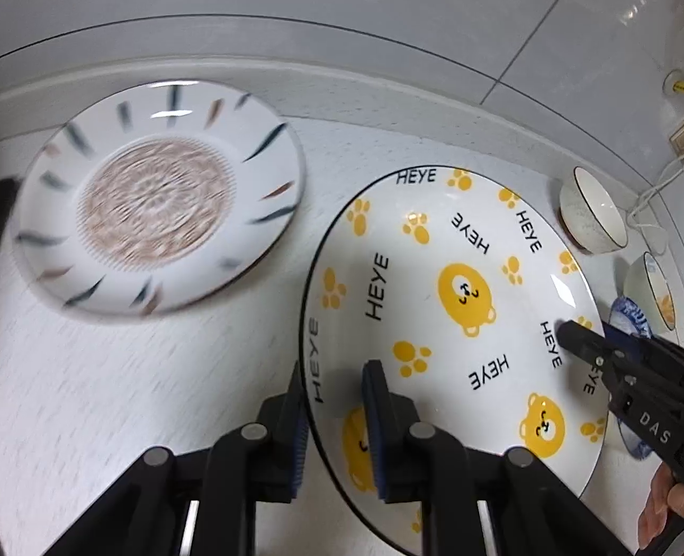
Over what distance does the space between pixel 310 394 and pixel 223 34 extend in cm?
24.1

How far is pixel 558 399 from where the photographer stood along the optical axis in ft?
0.483

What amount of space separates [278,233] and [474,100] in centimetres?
24.4

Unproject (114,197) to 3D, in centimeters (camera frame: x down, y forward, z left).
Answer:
(-5.2, 16.7, 14.6)

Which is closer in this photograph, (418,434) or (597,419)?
(418,434)

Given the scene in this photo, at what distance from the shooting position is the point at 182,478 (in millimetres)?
60

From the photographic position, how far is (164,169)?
186 mm

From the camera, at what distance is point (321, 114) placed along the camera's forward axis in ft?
0.833

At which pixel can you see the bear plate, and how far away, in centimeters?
(450, 309), 14.8 centimeters

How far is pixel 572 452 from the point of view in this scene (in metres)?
0.126

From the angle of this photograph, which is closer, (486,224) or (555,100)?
(486,224)

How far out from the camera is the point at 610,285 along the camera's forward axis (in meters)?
0.315

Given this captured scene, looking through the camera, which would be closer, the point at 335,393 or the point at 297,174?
the point at 335,393

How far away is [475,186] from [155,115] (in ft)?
0.744

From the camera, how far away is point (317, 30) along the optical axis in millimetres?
190

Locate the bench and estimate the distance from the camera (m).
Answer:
[132,378], 0.138 m

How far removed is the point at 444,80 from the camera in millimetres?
243

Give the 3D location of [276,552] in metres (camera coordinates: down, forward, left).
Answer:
(0.140, 0.119, 0.033)

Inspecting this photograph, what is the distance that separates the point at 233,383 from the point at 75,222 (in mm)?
143
